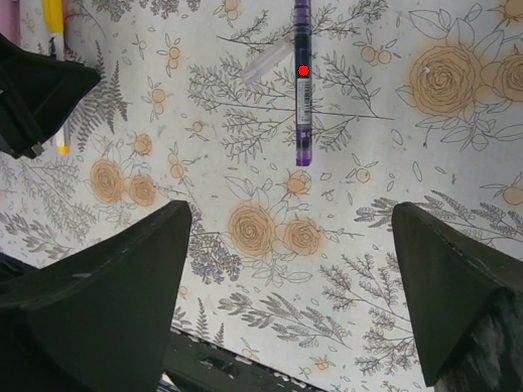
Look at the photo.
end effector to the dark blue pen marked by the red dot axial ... 14.2 cm
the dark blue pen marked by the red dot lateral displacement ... right 0.7 cm
